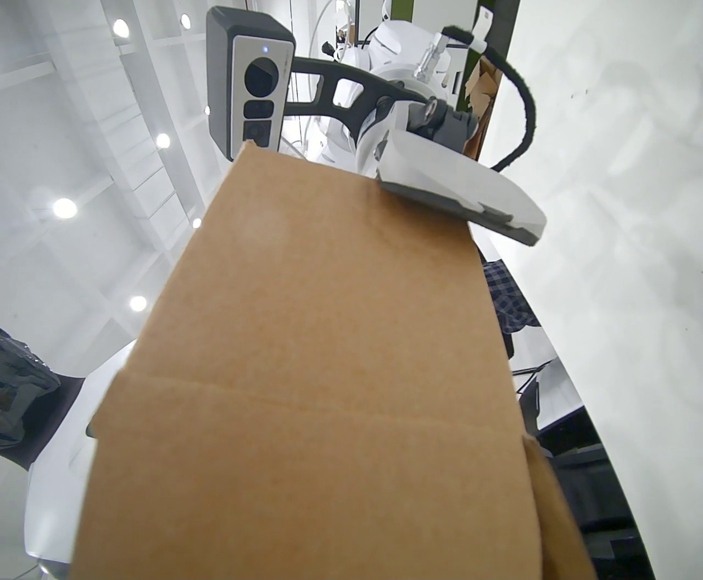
Prompt: Next, the distance between the surface at (549, 384) and the surface at (522, 105). (in inches) Return JSON.
Response: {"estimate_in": 25.7}

Prompt: How far does the camera sit from the surface at (258, 338)? (in inches) Return JSON.
Response: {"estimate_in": 2.1}

Prompt: How far is the surface at (155, 253) to the surface at (612, 360)? (in inches) Return JSON.
Response: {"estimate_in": 204.5}

Prompt: Please compute the straight-line distance between the surface at (460, 207) and the surface at (258, 338). (in inches) Return JSON.
Response: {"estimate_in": 2.6}

